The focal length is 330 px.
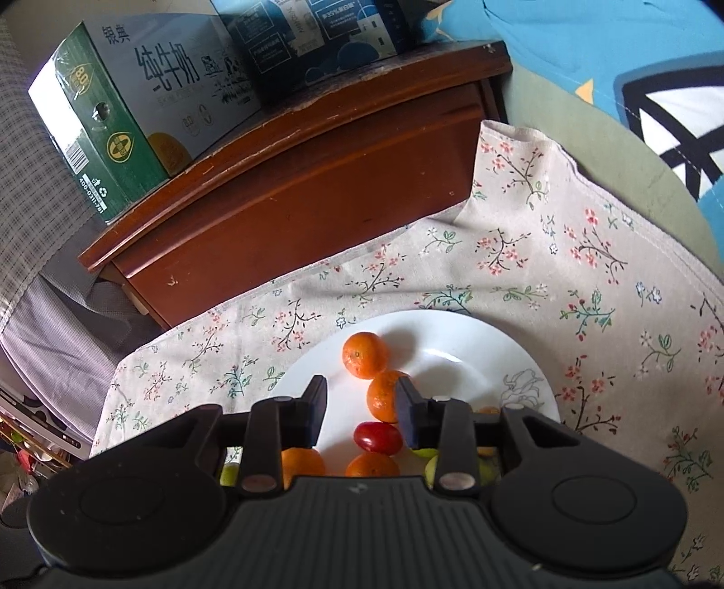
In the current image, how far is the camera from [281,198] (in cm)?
29.7

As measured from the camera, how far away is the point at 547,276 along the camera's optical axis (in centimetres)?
23.4

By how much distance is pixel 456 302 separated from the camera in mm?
248

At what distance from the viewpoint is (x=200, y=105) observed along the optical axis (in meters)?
0.312

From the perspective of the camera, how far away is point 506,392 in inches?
7.19

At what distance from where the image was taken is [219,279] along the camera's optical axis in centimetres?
35.4

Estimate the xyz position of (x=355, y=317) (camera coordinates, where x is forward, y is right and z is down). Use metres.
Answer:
(0.283, -0.001, 0.011)

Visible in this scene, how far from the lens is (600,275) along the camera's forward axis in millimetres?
185

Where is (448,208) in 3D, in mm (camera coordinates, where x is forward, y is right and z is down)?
(316, 90, -95)

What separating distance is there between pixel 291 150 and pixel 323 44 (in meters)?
0.250

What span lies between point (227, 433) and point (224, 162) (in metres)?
0.240

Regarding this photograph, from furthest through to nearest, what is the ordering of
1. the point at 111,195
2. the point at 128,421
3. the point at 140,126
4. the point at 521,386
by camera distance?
the point at 128,421, the point at 111,195, the point at 140,126, the point at 521,386

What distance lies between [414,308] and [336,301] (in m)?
0.074

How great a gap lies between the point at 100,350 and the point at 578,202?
683 mm

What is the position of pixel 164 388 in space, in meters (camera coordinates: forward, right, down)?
(0.337, -0.224, 0.098)

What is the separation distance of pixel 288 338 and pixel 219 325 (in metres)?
0.110

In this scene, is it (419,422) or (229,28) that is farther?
(229,28)

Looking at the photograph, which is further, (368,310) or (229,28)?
(229,28)

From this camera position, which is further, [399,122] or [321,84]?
[321,84]

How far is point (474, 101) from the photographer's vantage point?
245 millimetres

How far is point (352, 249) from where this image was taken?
1.116 ft

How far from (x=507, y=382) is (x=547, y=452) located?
5.34 inches

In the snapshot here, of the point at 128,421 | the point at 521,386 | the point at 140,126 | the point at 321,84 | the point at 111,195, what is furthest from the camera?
the point at 321,84
